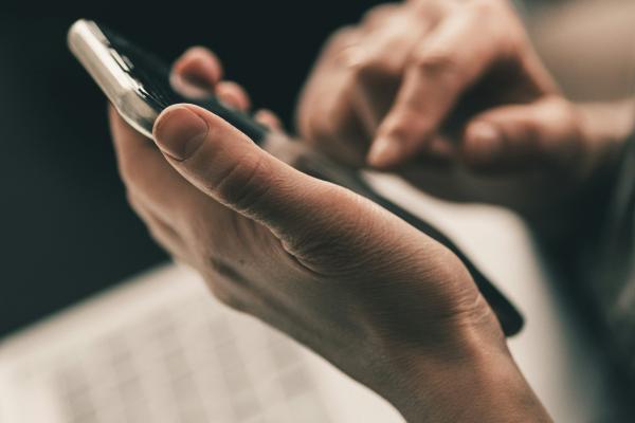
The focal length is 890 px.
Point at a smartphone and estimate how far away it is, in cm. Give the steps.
Pixel: (157, 92)
Endpoints: (68, 35), (522, 317)
Span in pixels = √((522 - 68)² + (317 - 35)²) = 534 px
Real span ≈ 13.5 cm
Distance from the camera = focal length · real span / span in pixels = 890 · 13.5 / 534 = 22.5 cm
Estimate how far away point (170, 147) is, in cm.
19.4
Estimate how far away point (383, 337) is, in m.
0.225
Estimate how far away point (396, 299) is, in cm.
21.9
